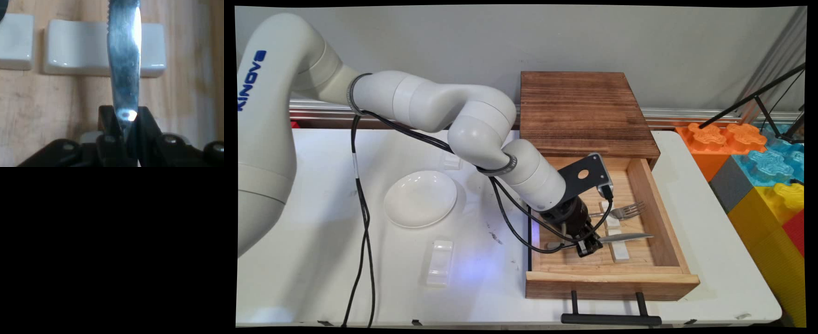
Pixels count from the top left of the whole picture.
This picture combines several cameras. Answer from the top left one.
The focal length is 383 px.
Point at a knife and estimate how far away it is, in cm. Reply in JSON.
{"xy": [124, 35], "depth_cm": 17.6}
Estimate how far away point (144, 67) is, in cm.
23.2
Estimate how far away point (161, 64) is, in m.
0.233
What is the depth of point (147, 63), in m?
0.232
